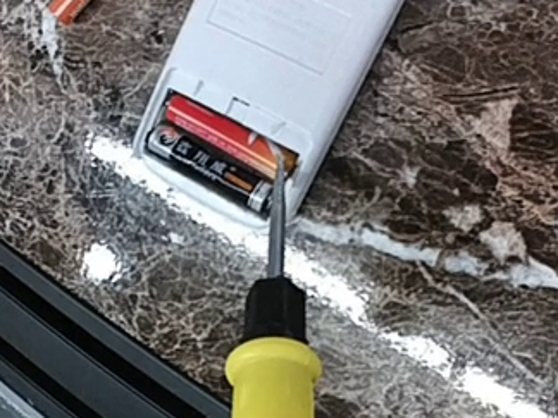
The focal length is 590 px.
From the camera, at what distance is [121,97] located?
19.3 cm

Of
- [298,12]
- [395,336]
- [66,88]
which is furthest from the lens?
[66,88]

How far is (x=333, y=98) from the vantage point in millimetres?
156

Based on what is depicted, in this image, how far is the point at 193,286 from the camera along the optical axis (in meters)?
0.194

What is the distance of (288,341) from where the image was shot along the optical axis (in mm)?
108

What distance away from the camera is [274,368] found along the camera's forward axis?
10.4 cm

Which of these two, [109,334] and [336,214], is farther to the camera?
[109,334]

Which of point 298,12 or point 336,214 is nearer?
point 298,12

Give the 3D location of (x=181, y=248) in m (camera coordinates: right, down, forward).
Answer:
(-0.032, 0.013, 0.194)

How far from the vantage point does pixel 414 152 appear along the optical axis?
6.65 inches

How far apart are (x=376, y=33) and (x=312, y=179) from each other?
0.046 metres

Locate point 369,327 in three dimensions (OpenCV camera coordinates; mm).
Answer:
(28, 37, 179)

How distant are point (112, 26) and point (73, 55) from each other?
0.061ft

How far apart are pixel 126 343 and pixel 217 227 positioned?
57 millimetres

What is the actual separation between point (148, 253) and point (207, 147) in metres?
0.048

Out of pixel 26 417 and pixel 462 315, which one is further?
pixel 26 417

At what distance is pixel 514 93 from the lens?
159 mm

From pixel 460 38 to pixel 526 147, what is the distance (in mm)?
36

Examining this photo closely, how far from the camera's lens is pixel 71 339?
213mm

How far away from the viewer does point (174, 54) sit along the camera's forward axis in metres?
0.168

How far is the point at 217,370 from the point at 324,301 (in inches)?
1.81

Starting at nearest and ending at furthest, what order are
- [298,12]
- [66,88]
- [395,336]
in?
[298,12], [395,336], [66,88]

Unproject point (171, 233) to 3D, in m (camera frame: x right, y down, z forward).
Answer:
(-0.036, 0.008, 0.194)
